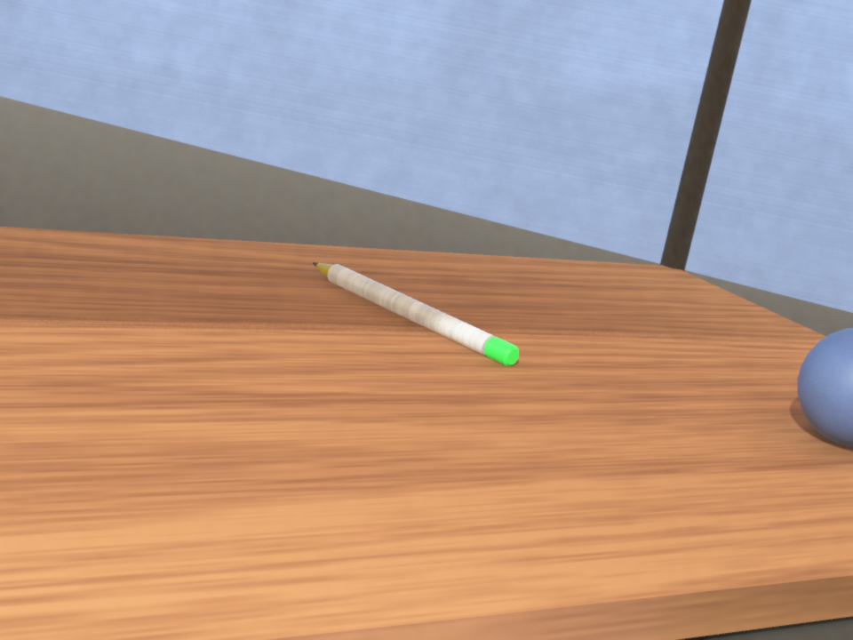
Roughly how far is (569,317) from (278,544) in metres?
0.263

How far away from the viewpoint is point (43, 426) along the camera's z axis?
0.325 m

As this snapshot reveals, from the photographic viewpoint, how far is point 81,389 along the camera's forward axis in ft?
1.159

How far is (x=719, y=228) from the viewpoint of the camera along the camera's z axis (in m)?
2.739

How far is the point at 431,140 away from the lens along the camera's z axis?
8.980 ft

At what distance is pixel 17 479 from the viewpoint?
294 millimetres

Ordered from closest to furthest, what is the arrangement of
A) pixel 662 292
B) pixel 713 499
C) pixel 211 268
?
1. pixel 713 499
2. pixel 211 268
3. pixel 662 292

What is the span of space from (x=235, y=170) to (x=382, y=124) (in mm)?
1984

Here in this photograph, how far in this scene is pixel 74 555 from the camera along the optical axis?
0.265m

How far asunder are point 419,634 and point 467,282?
0.985ft

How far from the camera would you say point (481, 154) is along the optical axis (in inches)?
107.75

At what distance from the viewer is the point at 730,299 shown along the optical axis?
2.037 feet

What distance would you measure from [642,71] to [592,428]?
236.4 centimetres

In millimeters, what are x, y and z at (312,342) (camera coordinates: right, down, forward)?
(-38, 8, 432)

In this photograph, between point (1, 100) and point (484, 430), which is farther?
point (1, 100)

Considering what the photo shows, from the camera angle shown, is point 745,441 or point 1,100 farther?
point 1,100

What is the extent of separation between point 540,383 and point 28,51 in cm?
254.9

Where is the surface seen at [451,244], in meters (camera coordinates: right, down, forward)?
(0.014, -0.041, 0.692)

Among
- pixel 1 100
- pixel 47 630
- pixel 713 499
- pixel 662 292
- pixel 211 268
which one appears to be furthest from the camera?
pixel 1 100

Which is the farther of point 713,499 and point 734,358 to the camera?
point 734,358

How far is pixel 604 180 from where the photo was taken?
2.731 meters

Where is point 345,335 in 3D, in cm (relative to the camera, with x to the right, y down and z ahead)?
(-2.8, 0.5, 44.7)

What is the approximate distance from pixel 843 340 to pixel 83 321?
244mm
